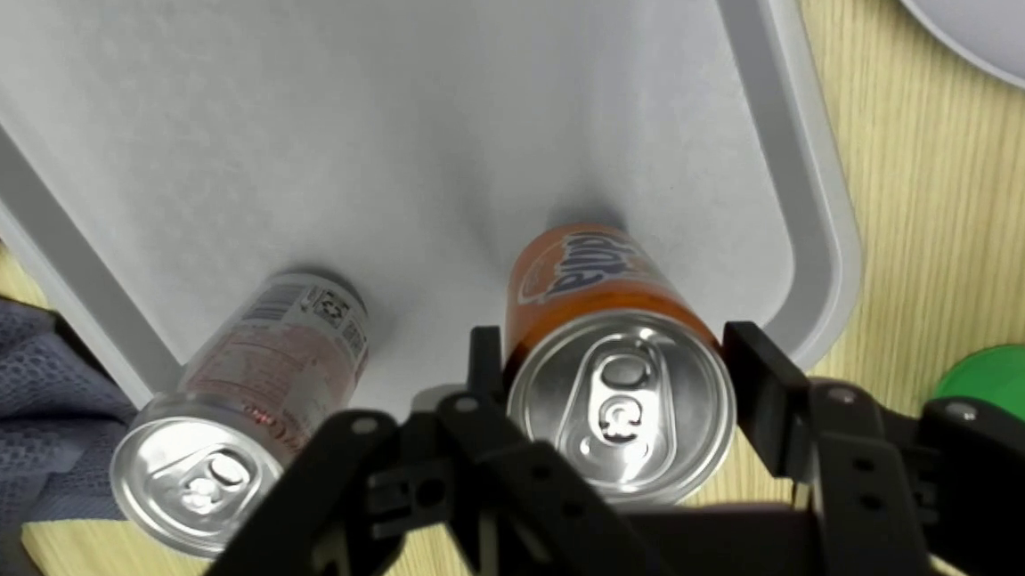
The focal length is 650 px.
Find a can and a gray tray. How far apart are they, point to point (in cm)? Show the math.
Can: pixel (222, 431), depth ≈ 18.4 cm
Gray tray: pixel (198, 133), depth ≈ 25.4 cm
Gap across the image ≈ 10.9 cm
Depth gap = 25.4 - 18.4 = 7.0 cm
Distance = √(gap across the image² + depth gap²) = √(10.9² + 7.0²) = 13.0 cm
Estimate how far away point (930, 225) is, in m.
0.261
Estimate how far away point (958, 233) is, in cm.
26.2
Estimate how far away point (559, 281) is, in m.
0.178
